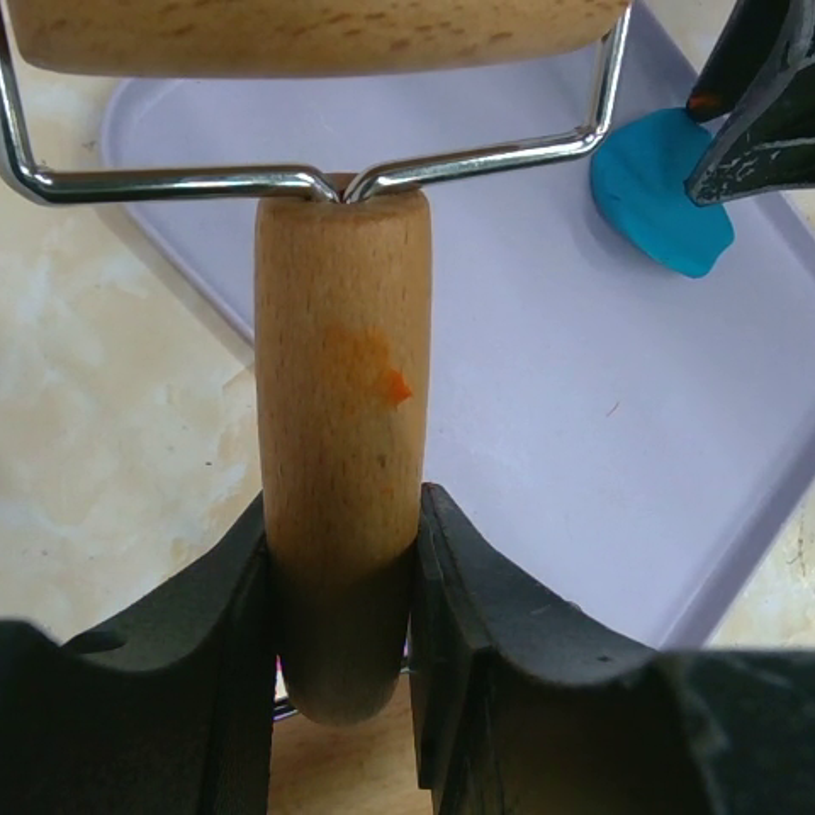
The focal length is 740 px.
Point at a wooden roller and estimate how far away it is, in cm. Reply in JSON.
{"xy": [345, 253], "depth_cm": 8.7}
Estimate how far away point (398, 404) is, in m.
0.097
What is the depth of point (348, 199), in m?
0.089
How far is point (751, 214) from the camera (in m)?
0.334
